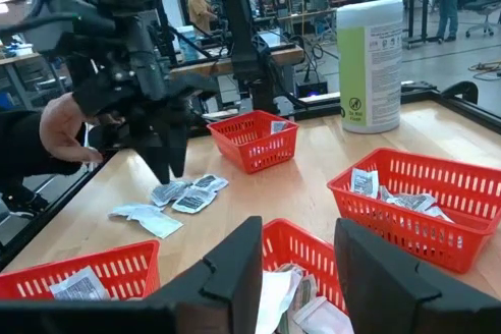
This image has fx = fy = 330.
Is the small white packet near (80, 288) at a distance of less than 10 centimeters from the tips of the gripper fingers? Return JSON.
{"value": false}
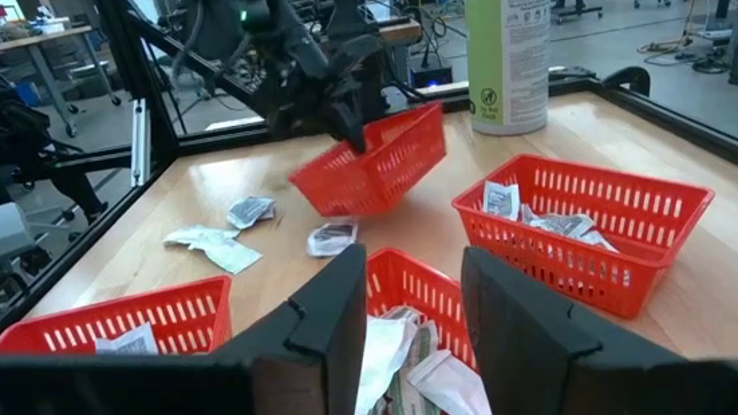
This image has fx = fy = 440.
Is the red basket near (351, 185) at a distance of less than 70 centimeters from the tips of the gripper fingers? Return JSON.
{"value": true}
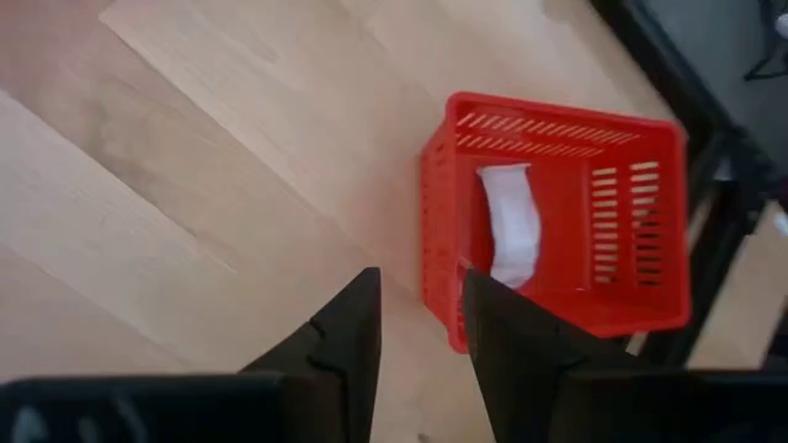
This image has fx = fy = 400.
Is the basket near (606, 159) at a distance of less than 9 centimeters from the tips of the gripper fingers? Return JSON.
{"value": false}
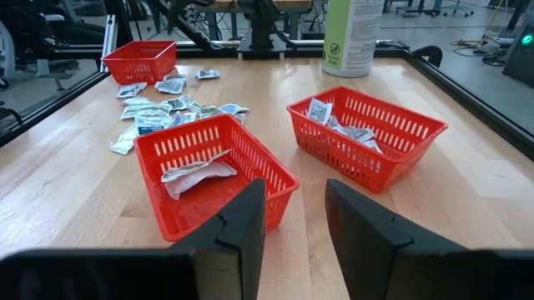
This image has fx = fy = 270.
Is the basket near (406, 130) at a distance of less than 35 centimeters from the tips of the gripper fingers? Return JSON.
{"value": true}
